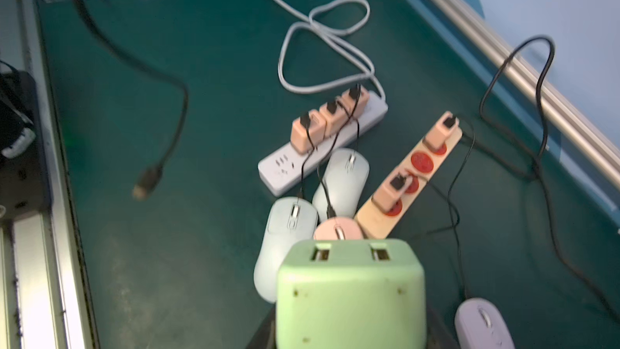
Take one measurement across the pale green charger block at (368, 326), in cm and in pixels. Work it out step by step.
True size ≈ 4.4 cm
Endpoints: (276, 326), (426, 326)
Size in the image = 426 - 276 = 150 px
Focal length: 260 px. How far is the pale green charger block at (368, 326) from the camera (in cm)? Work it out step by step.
Depth = focal length × true size / size in the image = 260 × 4.4 / 150 = 7.6 cm
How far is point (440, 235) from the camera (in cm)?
40.1
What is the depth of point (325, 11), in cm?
62.6
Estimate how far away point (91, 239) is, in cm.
29.0
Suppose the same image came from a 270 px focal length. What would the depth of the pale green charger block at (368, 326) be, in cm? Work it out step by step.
Depth = focal length × true size / size in the image = 270 × 4.4 / 150 = 7.9 cm
